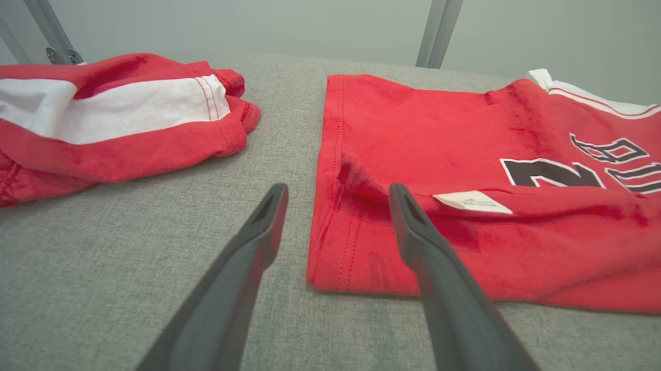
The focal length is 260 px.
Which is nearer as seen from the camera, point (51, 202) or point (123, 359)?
point (123, 359)

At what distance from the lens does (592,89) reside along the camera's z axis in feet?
2.115

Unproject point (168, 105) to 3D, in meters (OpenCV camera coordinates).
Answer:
(-0.119, -0.059, 0.180)

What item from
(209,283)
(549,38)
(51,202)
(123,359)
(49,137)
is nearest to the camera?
(209,283)

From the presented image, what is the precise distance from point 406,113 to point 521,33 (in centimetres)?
59.8

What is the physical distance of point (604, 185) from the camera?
0.581ft

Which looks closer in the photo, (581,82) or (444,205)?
(444,205)

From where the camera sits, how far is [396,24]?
58.5 cm

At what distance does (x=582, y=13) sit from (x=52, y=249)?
0.949 m

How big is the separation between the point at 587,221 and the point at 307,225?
0.578ft

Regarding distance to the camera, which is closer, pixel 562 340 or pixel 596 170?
pixel 562 340

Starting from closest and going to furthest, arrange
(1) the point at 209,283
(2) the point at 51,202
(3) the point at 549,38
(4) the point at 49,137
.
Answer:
1. (1) the point at 209,283
2. (4) the point at 49,137
3. (2) the point at 51,202
4. (3) the point at 549,38

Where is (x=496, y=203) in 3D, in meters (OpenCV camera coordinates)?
(0.102, 0.011, 0.155)

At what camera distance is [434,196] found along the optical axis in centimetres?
15.9

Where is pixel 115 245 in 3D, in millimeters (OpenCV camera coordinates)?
(-127, 35, 145)

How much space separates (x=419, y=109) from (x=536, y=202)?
0.427 ft

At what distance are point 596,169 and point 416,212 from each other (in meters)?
0.204

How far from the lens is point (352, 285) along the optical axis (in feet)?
0.434

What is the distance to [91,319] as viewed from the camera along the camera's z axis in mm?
121

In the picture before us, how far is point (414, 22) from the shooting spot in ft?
1.896

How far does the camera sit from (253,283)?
0.075 meters

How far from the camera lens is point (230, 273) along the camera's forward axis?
0.226 ft

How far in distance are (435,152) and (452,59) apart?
58.3 cm
